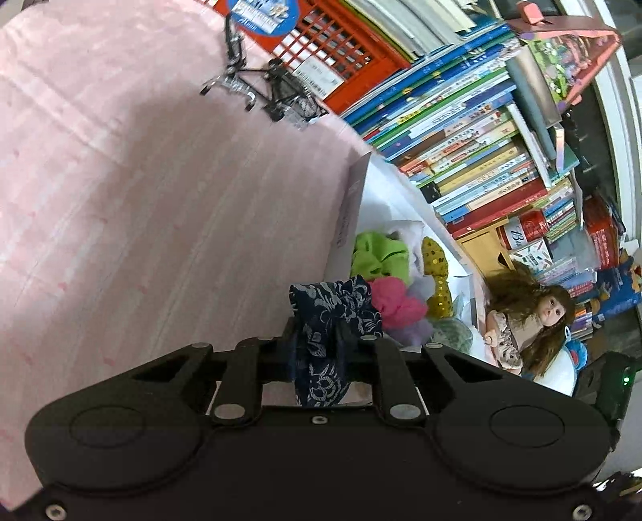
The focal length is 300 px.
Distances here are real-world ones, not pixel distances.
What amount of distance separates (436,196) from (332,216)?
0.337 m

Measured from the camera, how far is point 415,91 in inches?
14.56

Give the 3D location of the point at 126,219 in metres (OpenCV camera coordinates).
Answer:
(-0.123, -0.021, 0.162)

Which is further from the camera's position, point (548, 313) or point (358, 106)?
point (548, 313)

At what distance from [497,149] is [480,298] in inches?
12.59

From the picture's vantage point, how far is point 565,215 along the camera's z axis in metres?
0.537

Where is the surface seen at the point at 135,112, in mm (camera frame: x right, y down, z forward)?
(-145, -110, 185)

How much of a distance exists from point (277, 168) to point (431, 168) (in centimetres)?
34.4

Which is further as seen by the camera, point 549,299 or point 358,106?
point 549,299

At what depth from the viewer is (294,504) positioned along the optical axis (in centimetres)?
3.5

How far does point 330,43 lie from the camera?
1.046 feet

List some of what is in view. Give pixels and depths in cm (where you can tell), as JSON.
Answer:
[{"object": "navy floral cloth", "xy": [332, 316]}, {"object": "white box", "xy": [353, 200], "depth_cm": 31.2}, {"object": "doll", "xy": [529, 320], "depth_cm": 53.3}]

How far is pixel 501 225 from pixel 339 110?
42.7 centimetres

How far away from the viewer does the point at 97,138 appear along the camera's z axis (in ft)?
0.517

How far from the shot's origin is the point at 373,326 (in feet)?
0.575

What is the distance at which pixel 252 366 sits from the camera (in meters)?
0.079

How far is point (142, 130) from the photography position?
0.187m

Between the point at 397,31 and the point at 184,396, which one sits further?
the point at 397,31
